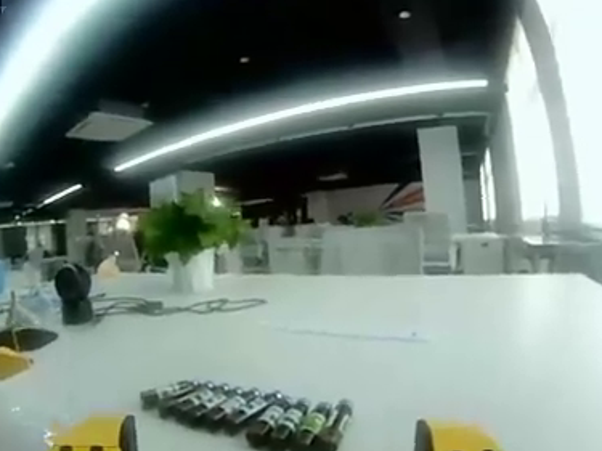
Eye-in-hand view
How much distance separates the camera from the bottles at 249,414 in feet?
The camera is separated from the bottles at 249,414 by 0.9 ft.

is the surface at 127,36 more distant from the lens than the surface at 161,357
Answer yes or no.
yes

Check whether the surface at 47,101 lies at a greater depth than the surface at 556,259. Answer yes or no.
yes

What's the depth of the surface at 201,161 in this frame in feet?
In camera coordinates, the surface at 201,161 has a depth of 18.0 ft.

